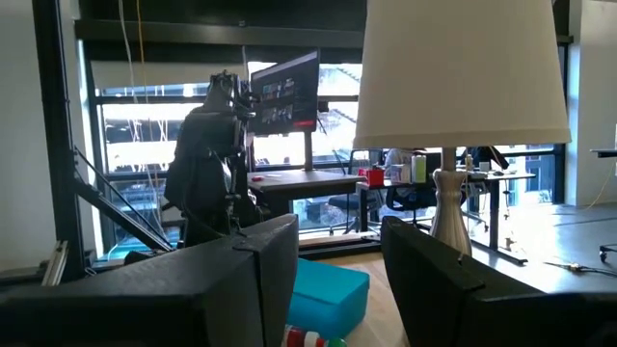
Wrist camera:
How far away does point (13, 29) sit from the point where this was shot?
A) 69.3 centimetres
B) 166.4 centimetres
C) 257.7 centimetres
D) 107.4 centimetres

C

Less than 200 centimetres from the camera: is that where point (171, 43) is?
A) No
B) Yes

A

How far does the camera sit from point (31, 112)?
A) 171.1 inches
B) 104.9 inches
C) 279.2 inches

B

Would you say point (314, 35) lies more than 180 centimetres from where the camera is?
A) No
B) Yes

B

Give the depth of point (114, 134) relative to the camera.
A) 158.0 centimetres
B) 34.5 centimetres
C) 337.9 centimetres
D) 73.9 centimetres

C

